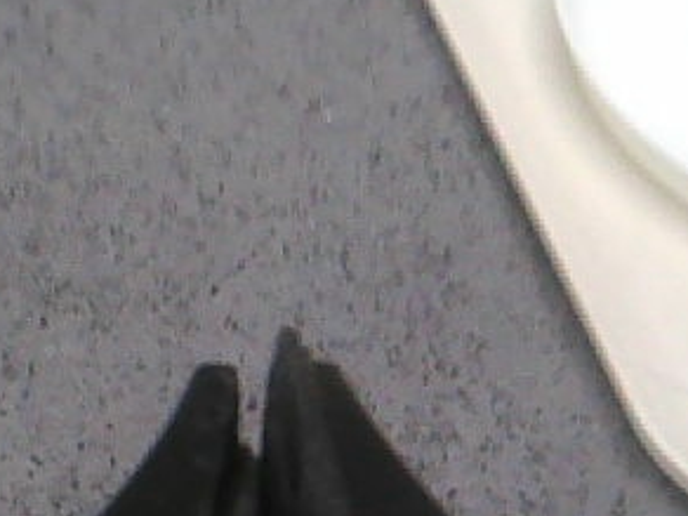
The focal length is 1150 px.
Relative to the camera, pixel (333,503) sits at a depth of 9.0 cm.
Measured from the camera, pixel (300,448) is 10.1 cm away.
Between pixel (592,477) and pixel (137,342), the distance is 10.3 cm.
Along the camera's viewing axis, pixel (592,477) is 24.6 cm out.
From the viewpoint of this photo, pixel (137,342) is 26.5 cm away.
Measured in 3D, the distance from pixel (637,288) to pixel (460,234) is 4.3 cm.
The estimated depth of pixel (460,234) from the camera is 28.6 cm.
